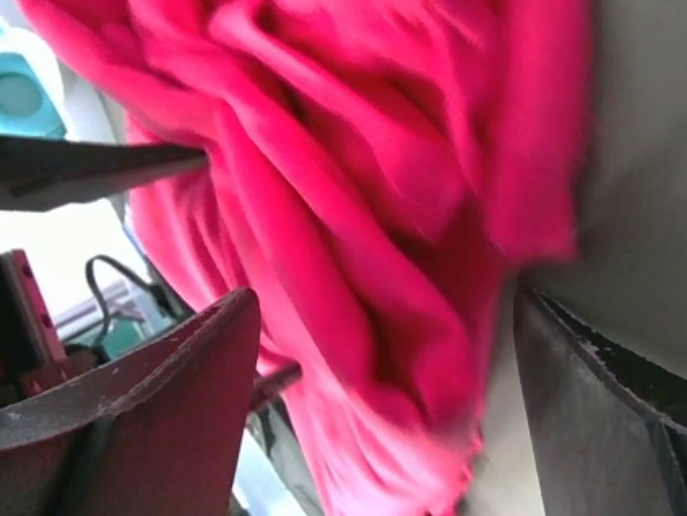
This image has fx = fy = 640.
> From this vantage point, how far off is the surface at (499,346), in cm?
17.0
> Give me the range from the camera to the surface at (59,133). (in cm)
56.4
> Now determine: the surface at (434,192) or the surface at (91,385), which is farther from the camera?
surface at (434,192)
> Could you work out the distance between the surface at (59,133) and the surface at (47,54), in cm?
16.1
> Estimate the true distance between the surface at (49,252) and the surface at (91,385). (in cm)
73.2
> How far back from the lens is the surface at (364,455), in cm?
18.3
> Check if the surface at (47,54) is closer to camera than the surface at (49,252).
yes
> Using depth, how far is the surface at (364,455) from the surface at (499,346), in cm?
5.0
